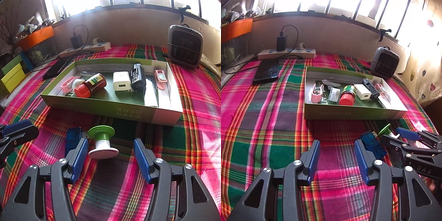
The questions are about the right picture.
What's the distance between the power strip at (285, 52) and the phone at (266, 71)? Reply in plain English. About 16.0 cm, straight-line.
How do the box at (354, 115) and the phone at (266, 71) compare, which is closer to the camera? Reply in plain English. I'd say the box.
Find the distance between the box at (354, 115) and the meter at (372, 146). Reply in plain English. roughly 6.6 cm
